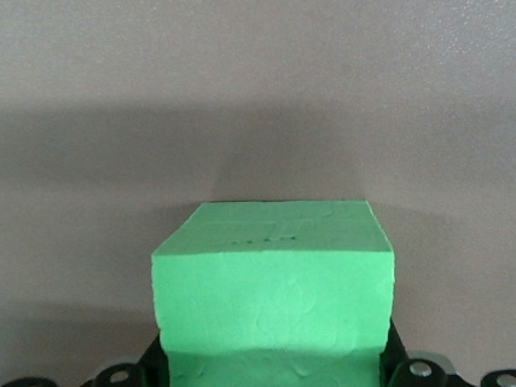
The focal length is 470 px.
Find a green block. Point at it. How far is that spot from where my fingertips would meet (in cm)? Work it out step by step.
Where the fingertips would meet: pixel (281, 324), depth: about 16.4 cm
Green block: pixel (273, 292), depth: about 11.5 cm
Ahead = object depth - fingertip depth = 11.5 - 16.4 = -4.9 cm
Right of the fingertips: about 0.1 cm
Down from the fingertips: about -2.6 cm
Straight-line distance = sqrt(ahead^2 + right^2 + down^2) = sqrt((-4.9)^2 + 0.1^2 + (-2.6)^2) = 5.5 cm
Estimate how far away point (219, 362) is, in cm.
11.8
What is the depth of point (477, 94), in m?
0.166
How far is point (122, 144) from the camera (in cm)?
17.8
